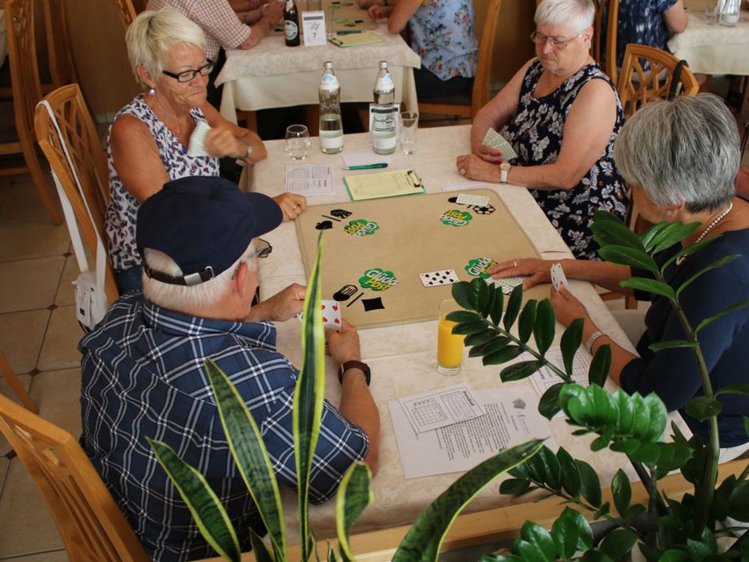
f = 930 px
- estimated depth of the yellow paper seen at (x=384, y=184) (meters): 2.29
- estimated depth of the glass of orange juice seen at (x=449, y=342) (meters): 1.64
- estimated depth of the navy baseball cap seen at (x=202, y=225) (meters): 1.44
- object width the navy baseball cap seen at (x=202, y=225) (meters): 0.16
- the glass of orange juice seen at (x=449, y=342) actual length (meters): 0.14
- d(the navy baseball cap seen at (x=202, y=225), the yellow paper seen at (x=384, y=184)) (meters): 0.90
